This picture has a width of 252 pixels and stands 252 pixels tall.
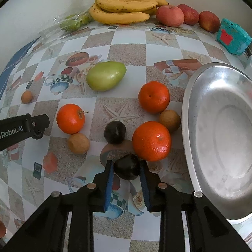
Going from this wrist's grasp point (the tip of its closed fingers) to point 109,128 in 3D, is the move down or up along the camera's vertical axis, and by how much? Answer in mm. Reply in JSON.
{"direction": "up", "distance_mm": 42}

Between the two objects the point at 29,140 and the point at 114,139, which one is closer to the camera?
the point at 114,139

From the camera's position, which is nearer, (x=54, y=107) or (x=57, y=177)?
(x=57, y=177)

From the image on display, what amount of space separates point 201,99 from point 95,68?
0.483ft

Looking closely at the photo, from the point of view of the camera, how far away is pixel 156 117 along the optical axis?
0.470ft

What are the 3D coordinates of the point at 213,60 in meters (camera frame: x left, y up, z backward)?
(-0.177, 0.137, -0.165)

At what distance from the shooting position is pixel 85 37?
21.9 centimetres

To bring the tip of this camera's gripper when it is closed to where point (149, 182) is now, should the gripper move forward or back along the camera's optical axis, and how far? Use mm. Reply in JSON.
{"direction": "back", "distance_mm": 44}

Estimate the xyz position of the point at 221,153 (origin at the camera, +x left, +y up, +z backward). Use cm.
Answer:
(-12.8, -3.5, -11.8)

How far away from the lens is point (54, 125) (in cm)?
15.7

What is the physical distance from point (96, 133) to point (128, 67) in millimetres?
113

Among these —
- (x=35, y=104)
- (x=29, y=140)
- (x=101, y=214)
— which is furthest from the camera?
(x=35, y=104)

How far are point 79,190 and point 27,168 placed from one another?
0.156 m

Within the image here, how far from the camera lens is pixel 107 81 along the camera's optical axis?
13.7 centimetres

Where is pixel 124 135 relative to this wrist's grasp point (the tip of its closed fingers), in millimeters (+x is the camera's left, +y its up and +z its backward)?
(2, 34, -1)

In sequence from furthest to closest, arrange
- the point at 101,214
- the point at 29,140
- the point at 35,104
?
the point at 35,104 > the point at 29,140 > the point at 101,214

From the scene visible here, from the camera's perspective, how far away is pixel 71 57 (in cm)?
20.1

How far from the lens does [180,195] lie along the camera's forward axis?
0.220ft

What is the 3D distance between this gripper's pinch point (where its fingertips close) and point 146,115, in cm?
6.6

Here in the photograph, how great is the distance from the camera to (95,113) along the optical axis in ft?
0.505

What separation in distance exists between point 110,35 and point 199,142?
0.872 ft

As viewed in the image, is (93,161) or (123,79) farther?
(123,79)

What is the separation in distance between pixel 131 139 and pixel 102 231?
0.417 ft

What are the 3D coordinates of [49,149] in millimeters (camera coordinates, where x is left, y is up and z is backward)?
(113, -33, -145)

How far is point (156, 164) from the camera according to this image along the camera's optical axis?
126mm

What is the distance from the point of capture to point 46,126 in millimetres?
137

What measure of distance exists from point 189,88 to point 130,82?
0.271ft
